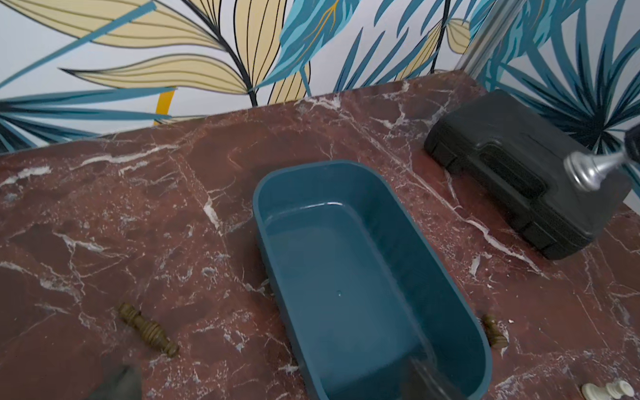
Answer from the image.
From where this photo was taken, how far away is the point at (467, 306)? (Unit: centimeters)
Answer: About 32 cm
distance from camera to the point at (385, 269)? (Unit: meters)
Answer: About 0.39 m
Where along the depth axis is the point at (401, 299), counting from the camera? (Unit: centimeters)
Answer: About 37 cm
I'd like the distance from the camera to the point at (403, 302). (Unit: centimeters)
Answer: About 37 cm
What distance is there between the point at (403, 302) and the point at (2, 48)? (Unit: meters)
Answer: About 0.49 m
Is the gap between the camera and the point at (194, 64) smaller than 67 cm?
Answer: Yep
